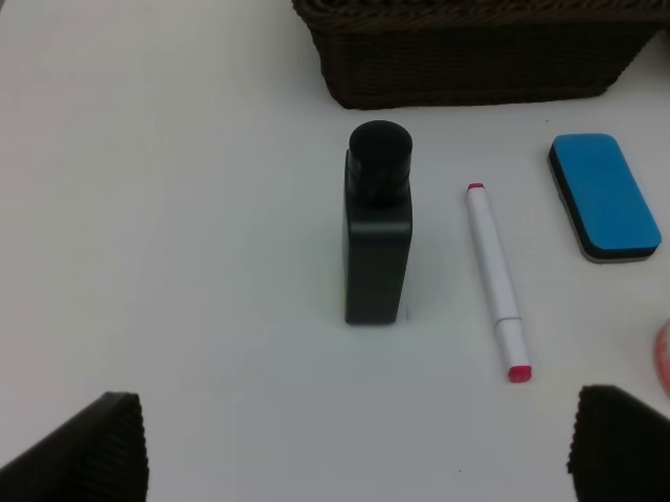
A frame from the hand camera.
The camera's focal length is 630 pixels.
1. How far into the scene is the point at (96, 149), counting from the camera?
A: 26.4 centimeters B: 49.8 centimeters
B
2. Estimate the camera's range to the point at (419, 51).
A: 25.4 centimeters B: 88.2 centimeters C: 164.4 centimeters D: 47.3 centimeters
D
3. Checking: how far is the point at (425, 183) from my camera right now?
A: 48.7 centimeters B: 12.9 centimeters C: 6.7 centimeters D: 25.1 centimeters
A
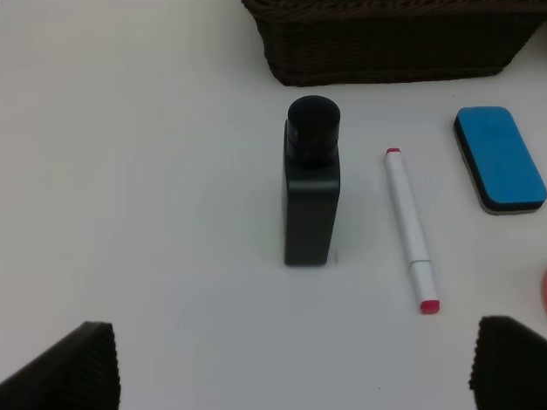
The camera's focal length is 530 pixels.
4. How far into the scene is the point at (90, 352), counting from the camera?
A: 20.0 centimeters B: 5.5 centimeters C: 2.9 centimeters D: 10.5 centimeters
D
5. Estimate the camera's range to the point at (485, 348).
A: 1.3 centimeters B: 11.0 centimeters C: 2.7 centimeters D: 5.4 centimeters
B
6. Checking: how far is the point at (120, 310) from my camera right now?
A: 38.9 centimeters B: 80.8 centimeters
A
